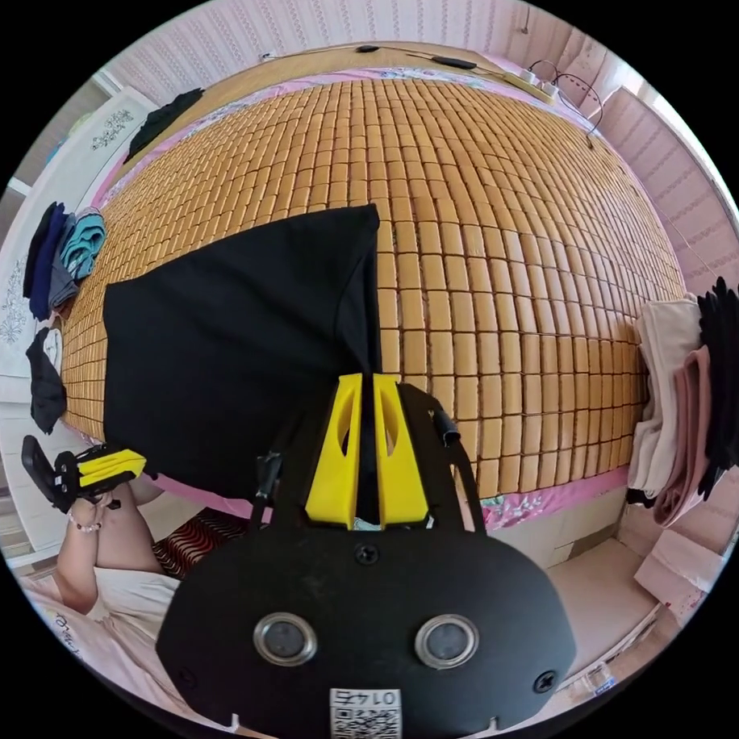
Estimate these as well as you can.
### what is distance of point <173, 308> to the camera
23.5 centimetres

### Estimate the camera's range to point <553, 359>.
20.2 centimetres

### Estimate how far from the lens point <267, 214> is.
24.7 centimetres

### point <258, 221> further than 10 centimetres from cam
yes

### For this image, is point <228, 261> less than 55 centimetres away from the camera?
yes

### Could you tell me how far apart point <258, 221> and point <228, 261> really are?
7.6 centimetres

